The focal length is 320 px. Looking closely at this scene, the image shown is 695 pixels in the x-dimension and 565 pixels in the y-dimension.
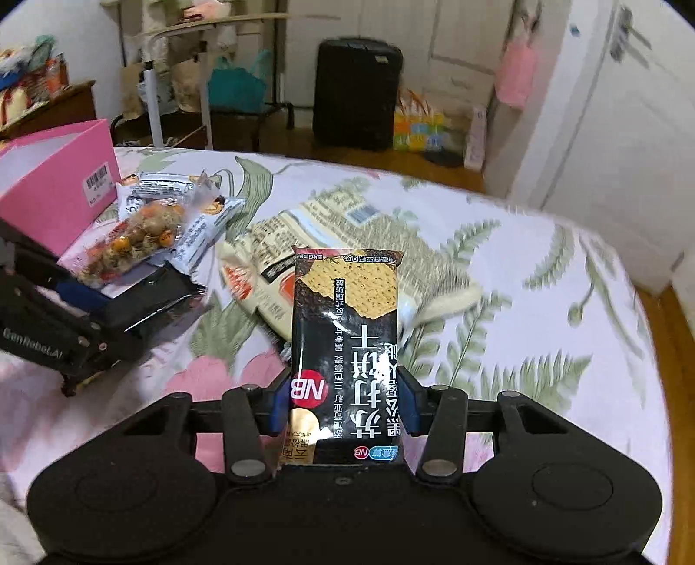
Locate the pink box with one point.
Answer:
(56, 183)

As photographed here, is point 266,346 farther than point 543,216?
No

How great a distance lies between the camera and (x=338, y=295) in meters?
0.144

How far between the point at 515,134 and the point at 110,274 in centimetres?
132.8

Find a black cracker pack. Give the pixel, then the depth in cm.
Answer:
(347, 343), 13.7 cm

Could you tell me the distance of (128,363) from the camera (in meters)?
0.196

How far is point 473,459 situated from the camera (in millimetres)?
178

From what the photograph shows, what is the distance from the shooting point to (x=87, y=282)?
224mm

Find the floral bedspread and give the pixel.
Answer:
(521, 304)

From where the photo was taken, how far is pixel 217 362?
8.15 inches

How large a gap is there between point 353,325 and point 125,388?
17.0 cm

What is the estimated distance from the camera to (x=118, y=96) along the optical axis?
1249mm

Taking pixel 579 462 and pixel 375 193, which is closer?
pixel 579 462

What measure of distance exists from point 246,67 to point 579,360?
188.8cm

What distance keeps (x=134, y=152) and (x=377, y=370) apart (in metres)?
0.558

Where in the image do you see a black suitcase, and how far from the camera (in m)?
[355, 86], 1.183 m

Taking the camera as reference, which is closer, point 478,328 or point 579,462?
point 579,462

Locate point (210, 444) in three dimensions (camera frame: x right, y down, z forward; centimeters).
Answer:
(-7.9, 8.5, 17.0)

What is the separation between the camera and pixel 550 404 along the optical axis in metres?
0.201

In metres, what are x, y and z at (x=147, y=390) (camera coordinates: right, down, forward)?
(-0.133, 0.060, 0.187)

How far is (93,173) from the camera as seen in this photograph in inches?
10.93
